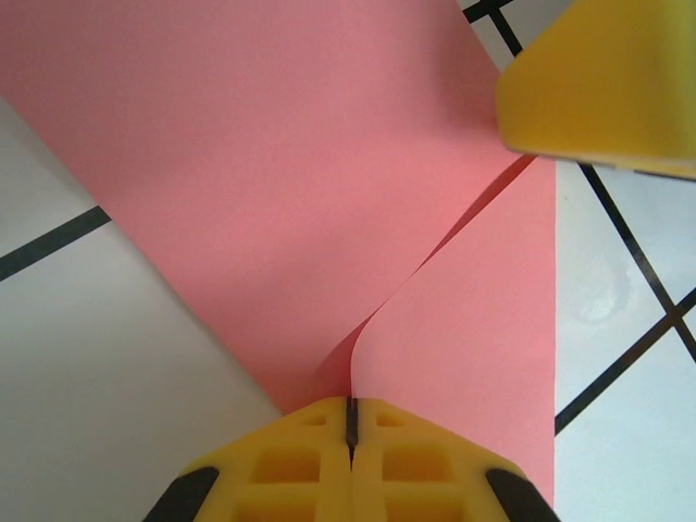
Input: Is the spot at pixel (529, 165) further back in the scene than the spot at pixel (98, 268)?
Output: Yes
Input: Would the spot at pixel (483, 371) be farther from the viewpoint than the spot at pixel (288, 422)?
Output: Yes
Input: Any idea how far the spot at pixel (448, 319) is from the spot at pixel (368, 113)?
Output: About 53 millimetres
Input: Need depth of the spot at pixel (368, 113) from the camera.
Output: About 103 millimetres
Input: What distance separates the spot at pixel (448, 319) from the camera?
Output: About 103 millimetres
